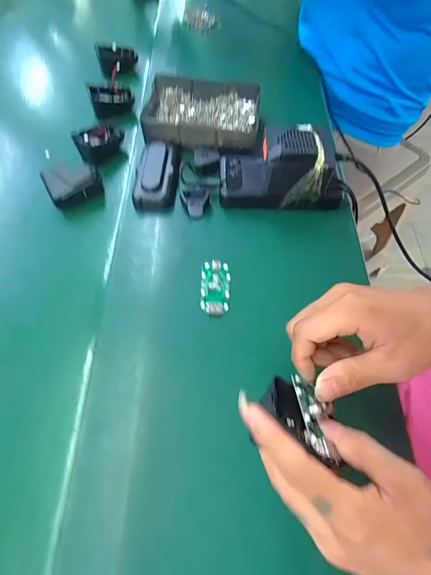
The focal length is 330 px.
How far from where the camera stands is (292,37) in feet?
1.967

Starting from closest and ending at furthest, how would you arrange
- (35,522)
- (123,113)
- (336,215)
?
(336,215)
(123,113)
(35,522)

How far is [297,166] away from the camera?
14.36 inches

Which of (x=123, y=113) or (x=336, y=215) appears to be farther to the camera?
(x=123, y=113)

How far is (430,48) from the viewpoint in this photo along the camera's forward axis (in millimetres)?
537

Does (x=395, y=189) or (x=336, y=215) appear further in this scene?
(x=395, y=189)

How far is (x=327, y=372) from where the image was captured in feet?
0.760

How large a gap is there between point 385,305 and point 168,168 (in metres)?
0.315

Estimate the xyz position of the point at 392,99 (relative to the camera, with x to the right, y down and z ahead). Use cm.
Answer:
(31.0, -32.9, 57.5)

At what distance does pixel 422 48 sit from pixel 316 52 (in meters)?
0.169

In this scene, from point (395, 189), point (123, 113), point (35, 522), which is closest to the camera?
point (123, 113)

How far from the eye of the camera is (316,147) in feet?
1.195

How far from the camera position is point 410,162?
80.6cm

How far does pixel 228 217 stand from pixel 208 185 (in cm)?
5.1

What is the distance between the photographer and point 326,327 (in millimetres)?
233

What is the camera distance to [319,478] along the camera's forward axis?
0.184 meters

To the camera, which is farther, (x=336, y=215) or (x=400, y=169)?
(x=400, y=169)

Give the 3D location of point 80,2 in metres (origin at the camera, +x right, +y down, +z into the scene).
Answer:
(-0.537, -1.137, 1.313)

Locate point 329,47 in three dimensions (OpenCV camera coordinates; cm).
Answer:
(19.8, -41.8, 57.2)

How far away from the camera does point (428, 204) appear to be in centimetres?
128.8

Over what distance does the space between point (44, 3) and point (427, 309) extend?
128.9 cm

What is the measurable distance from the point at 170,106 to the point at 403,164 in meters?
0.608

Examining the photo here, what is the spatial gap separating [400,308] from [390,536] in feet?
0.442
